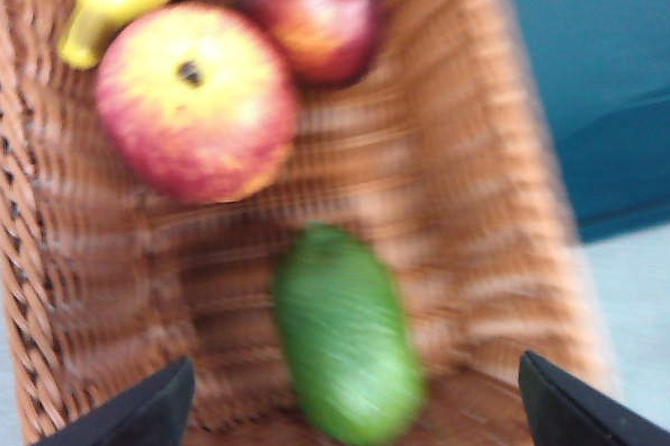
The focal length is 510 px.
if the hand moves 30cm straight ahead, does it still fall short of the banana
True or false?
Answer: False.
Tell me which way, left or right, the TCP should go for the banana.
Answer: left
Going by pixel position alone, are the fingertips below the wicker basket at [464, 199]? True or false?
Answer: True.
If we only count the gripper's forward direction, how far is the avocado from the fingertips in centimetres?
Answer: 5.5
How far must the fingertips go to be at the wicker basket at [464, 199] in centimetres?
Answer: 12.6
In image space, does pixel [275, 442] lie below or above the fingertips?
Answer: Below.
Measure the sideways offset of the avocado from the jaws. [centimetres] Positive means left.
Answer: 0.5
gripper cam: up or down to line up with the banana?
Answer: up
